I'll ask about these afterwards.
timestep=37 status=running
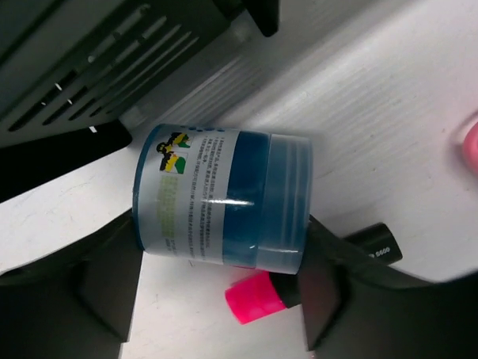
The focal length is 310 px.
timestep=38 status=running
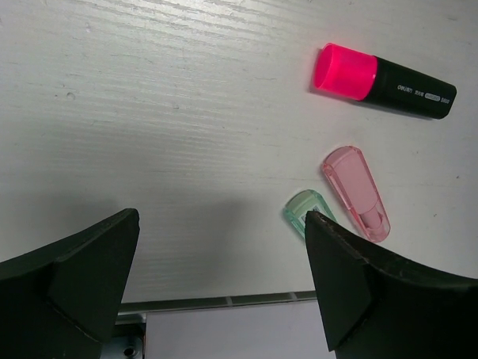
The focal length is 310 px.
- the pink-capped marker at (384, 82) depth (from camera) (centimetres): 18.9
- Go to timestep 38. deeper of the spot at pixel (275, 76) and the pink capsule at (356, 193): pink capsule at (356, 193)
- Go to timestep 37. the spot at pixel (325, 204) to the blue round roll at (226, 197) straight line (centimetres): 8.3
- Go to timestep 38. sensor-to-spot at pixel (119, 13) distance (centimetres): 15.3
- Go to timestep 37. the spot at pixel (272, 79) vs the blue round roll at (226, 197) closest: blue round roll at (226, 197)
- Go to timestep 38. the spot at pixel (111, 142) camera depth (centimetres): 17.1
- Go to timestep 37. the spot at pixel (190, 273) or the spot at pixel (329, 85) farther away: spot at pixel (190, 273)
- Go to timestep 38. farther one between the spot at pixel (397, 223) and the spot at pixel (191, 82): spot at pixel (397, 223)
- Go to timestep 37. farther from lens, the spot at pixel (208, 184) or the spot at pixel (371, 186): spot at pixel (371, 186)
